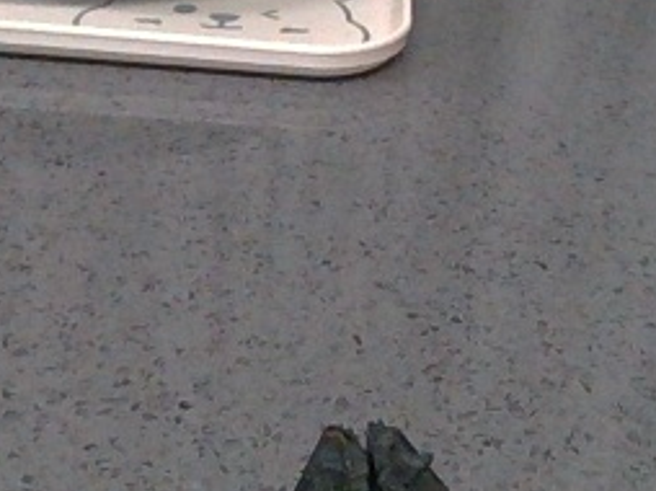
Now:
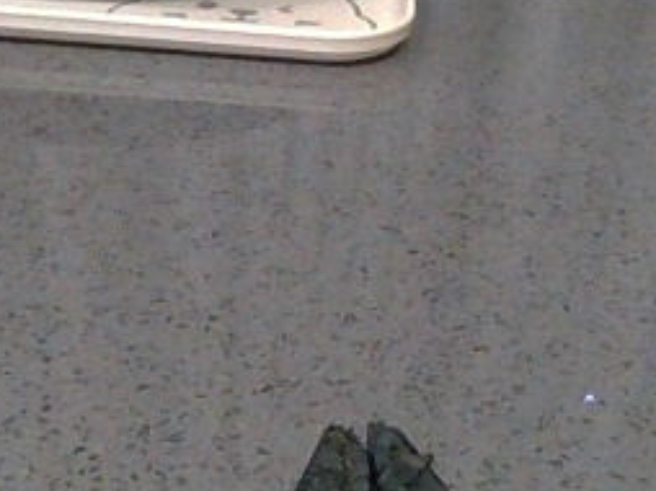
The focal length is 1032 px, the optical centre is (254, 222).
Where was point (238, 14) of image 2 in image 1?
[219, 20]
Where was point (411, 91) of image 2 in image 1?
[408, 112]
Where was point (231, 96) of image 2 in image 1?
[209, 120]
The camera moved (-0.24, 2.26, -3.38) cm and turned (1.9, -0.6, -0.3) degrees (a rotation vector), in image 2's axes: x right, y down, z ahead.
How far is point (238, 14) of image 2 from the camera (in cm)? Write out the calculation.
Match in image 1: (219, 20)
Lens distortion: small
With the camera's turn undone = (219, 20) rotated by (-1.9, 0.6, 0.3) degrees = (231, 55)
Shift in y = 55 - 14 = 41 px
Pixels from centre = 55 - 222 = -167 px
Depth = (focal length × move down - pixels from centre × move ahead) / shift = (1032 × 2.26 - (-167) × (-3.38)) / 41 = (2332.32 - 564.46) / 41 = 1767.86 / 41 = 43.1 cm
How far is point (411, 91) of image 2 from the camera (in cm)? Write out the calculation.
Match in image 1: (408, 112)
Lens distortion: small
With the camera's turn undone = (408, 112) rotated by (-1.9, 0.6, 0.3) degrees = (419, 147)
Shift in y = 147 - 91 = 56 px
Pixels from centre = 147 - 222 = -75 px
Depth = (focal length × move down - pixels from centre × move ahead) / shift = (1032 × 2.26 - (-75) × (-3.38)) / 56 = (2332.32 - 253.5) / 56 = 2078.82 / 56 = 37.1 cm
